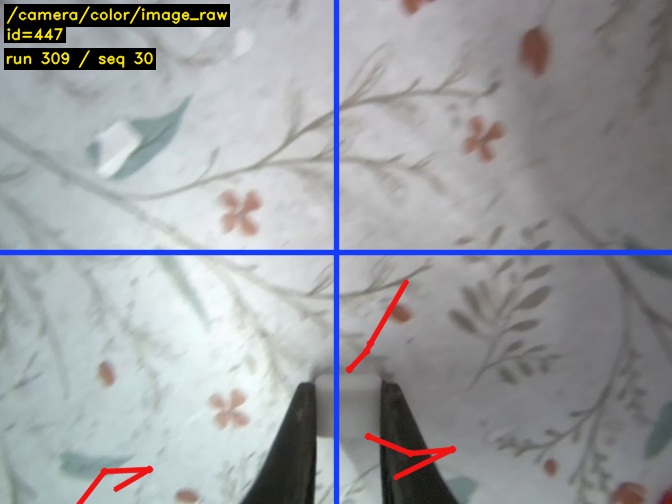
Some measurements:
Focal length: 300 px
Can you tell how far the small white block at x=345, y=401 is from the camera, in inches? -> 3.7 inches
